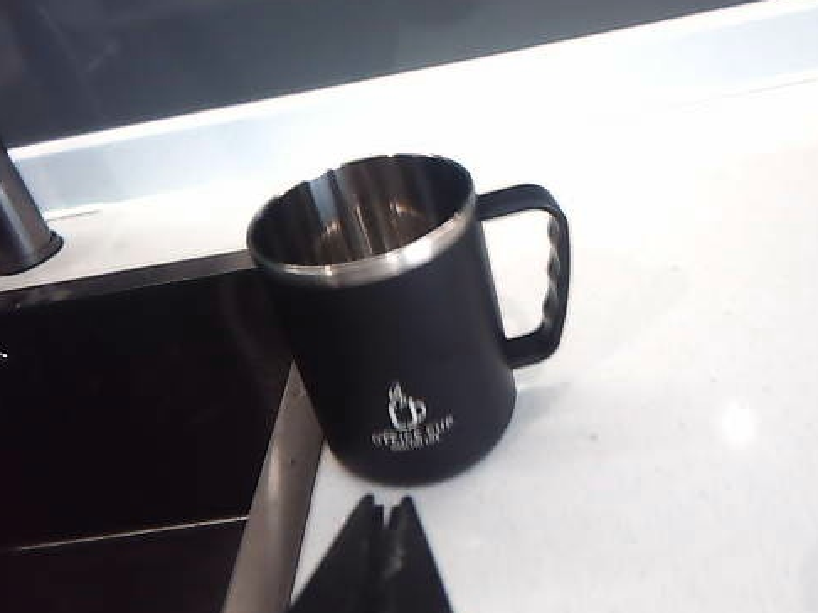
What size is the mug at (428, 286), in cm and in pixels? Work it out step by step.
True size ≈ 12.5 cm
Edge pixels: (375, 156), (493, 446)
Size in the image = √((493 - 375)² + (446 - 156)²) = 313 px
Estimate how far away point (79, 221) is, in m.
0.580
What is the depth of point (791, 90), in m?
0.541
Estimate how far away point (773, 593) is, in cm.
23.9
